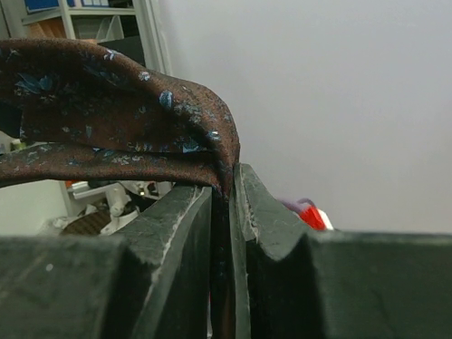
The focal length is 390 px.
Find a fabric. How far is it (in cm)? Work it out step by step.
Position in the image: (130, 123)
Endpoints: (56, 39), (59, 178)
Size in the image = √((59 - 56)² + (178 - 39)²) = 139 px
True size ≈ 5.0 cm
Distance = focal length · true size / size in the image = 390 · 5.0 / 139 = 14.0 cm
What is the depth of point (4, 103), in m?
0.153
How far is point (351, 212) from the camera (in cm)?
74.6
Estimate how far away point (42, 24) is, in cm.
233.6
